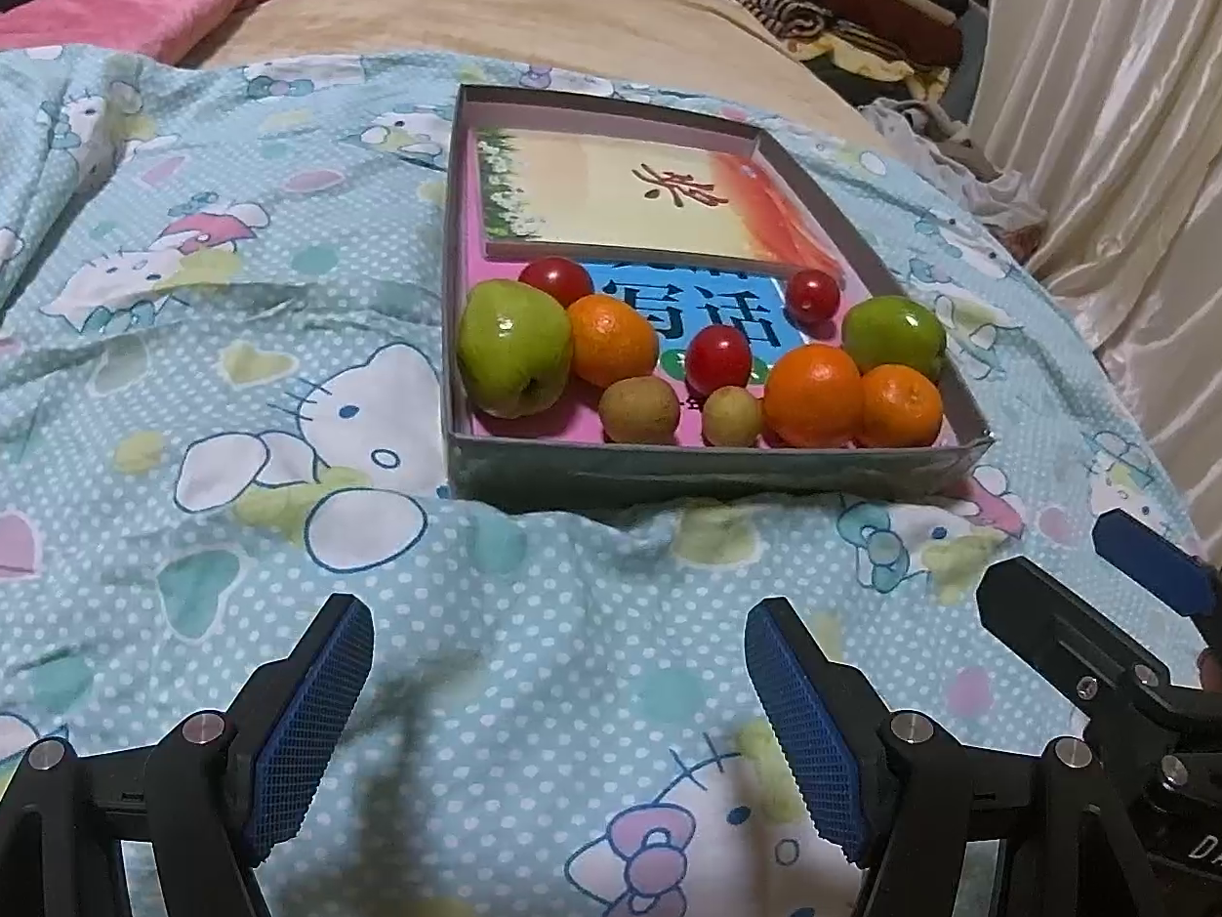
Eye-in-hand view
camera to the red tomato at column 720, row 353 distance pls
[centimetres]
The camera is 22.2 centimetres from the red tomato at column 720, row 353.

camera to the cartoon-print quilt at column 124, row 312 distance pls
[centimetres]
The camera is 20.4 centimetres from the cartoon-print quilt at column 124, row 312.

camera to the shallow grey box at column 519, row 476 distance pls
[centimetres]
The camera is 18.2 centimetres from the shallow grey box at column 519, row 476.

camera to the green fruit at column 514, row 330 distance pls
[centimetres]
The camera is 19.1 centimetres from the green fruit at column 514, row 330.

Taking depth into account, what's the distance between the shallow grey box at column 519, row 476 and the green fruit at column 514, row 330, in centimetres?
Around 4.7 centimetres.

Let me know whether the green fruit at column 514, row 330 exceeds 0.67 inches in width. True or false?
true

